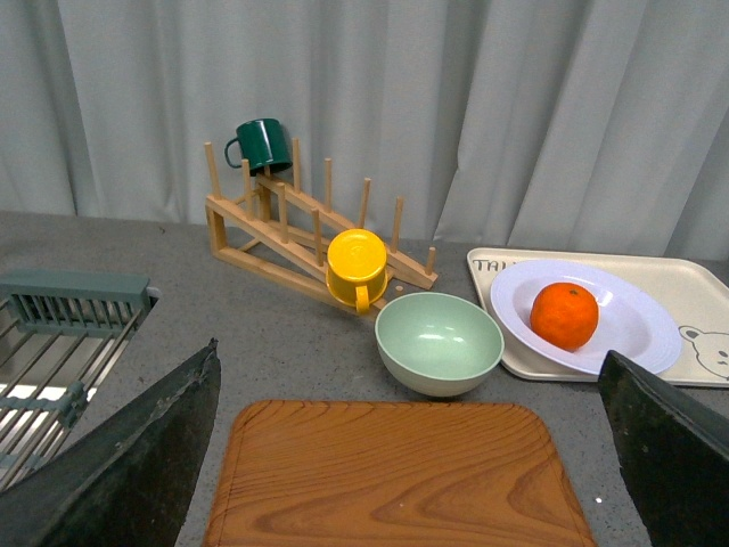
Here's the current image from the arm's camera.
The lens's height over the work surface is 14.6 inches.
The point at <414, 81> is 9.8 inches above the work surface.
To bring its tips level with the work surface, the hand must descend 11.7 inches.
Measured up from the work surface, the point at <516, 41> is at 12.1 inches.
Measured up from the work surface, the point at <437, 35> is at 12.1 inches.
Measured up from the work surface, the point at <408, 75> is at 10.1 inches.
